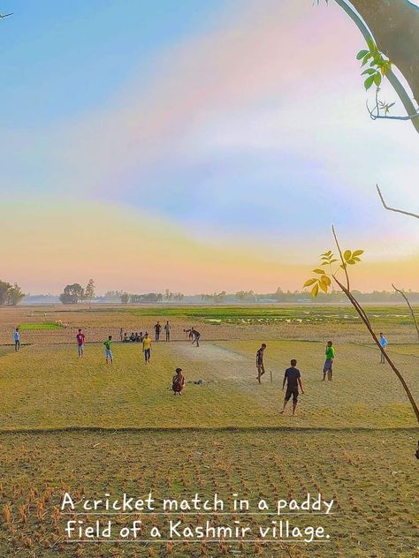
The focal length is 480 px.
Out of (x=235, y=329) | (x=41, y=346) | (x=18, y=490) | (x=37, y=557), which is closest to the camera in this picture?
(x=37, y=557)

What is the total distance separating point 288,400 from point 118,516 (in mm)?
8971

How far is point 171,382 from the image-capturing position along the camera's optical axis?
20.7 metres

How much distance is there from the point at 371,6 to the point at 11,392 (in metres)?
19.7

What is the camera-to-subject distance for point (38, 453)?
36.6 feet

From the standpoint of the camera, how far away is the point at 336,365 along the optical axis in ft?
89.0

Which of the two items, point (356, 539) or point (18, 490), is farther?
point (18, 490)

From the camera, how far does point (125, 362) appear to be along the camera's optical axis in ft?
91.1

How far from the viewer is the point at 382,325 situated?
66.1m

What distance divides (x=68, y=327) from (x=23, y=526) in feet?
195

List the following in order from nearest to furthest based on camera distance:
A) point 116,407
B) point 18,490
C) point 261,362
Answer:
1. point 18,490
2. point 116,407
3. point 261,362

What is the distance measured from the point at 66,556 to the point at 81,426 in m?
6.93

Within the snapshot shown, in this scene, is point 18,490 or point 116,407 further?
point 116,407

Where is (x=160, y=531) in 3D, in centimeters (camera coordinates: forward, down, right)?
(739, 390, -76)

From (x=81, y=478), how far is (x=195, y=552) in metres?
3.61

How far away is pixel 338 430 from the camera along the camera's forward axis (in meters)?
13.1

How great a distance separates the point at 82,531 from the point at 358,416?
10.00 m

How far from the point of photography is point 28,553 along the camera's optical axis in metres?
6.72

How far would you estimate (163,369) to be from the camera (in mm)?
24797

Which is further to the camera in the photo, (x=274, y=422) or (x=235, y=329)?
(x=235, y=329)

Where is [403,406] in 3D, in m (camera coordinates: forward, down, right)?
(16.39, 4.38, 6.65)

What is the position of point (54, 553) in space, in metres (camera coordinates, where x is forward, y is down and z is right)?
(6.73, 3.86, -2.18)

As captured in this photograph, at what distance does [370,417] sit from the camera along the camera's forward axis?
48.4 ft
